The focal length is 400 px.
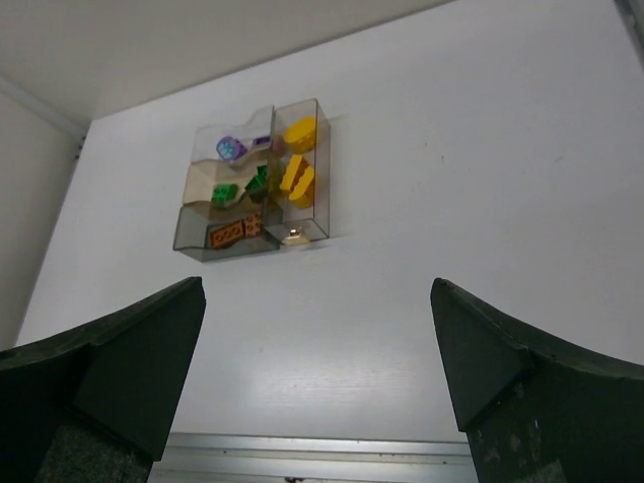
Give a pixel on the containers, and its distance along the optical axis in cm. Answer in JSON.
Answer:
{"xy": [196, 242], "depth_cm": 66.7}

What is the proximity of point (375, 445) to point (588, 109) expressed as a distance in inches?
20.19

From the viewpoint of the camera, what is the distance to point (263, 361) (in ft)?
1.829

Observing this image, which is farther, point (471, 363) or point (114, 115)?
point (114, 115)

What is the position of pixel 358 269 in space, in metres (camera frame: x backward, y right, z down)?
(-0.557, 0.051, 0.039)

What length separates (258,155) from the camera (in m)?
0.675

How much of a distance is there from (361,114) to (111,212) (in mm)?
546

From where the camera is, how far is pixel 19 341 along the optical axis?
77.3 cm

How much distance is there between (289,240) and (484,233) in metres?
0.266

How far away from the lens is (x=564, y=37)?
1.892ft

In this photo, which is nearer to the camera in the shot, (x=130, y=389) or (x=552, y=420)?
(x=552, y=420)

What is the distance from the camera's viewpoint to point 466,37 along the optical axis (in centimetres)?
65.0

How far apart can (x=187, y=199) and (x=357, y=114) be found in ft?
1.045

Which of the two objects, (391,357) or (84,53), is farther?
(84,53)

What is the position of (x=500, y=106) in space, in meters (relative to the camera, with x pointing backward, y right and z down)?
(-0.571, 0.262, -0.198)

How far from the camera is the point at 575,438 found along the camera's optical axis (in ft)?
0.203

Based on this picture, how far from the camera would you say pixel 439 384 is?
45.9cm

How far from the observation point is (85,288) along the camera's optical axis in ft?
2.496
